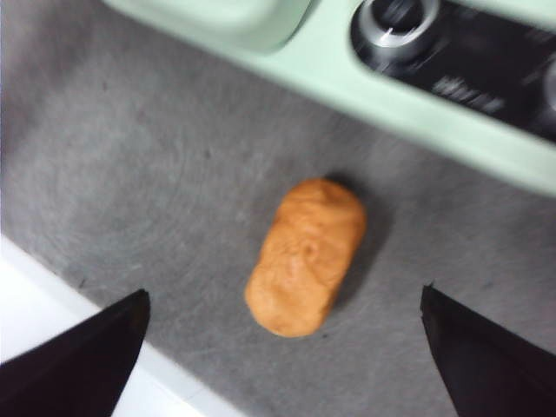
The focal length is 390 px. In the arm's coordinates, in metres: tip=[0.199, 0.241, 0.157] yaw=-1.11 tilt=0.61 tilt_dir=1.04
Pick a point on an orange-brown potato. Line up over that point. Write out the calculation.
Orange-brown potato: pixel (317, 229)
Where the gripper would land: (359, 281)
Offset right in the picture ~ -0.013 m
Offset up in the picture ~ 0.029 m
Picture right, in the arm's axes = (cos(yaw), sin(yaw)) = (cos(-1.11), sin(-1.11)) = (0.445, -0.896)
Picture up, in the arm's axes = (-sin(yaw), cos(yaw)) = (0.896, 0.445)
Move = offset right * picture right + offset up * picture up = -0.013 * (0.445, -0.896) + 0.029 * (0.896, 0.445) = (0.020, 0.025) m
Target = tip + move = (0.199, 0.241) + (0.020, 0.025) = (0.219, 0.266) m
Length of the move = sqrt(0.020**2 + 0.025**2) = 0.032 m
Lined up already (within 0.02 m)? 0.032 >= 0.02, so no
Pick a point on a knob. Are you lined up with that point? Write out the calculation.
Knob: pixel (398, 28)
Where the gripper would land: (359, 281)
Offset right in the picture ~ 0.032 m
Offset up in the picture ~ 0.118 m
Picture right, in the arm's axes = (cos(yaw), sin(yaw)) = (cos(-1.11), sin(-1.11)) = (0.445, -0.896)
Picture up, in the arm's axes = (-sin(yaw), cos(yaw)) = (0.896, 0.445)
Move = offset right * picture right + offset up * picture up = 0.032 * (0.445, -0.896) + 0.118 * (0.896, 0.445) = (0.120, 0.024) m
Target = tip + move = (0.199, 0.241) + (0.120, 0.024) = (0.319, 0.265) m
Length of the move = sqrt(0.120**2 + 0.024**2) = 0.122 m
Lined up (within 0.02 m)? 0.122 >= 0.02, so no
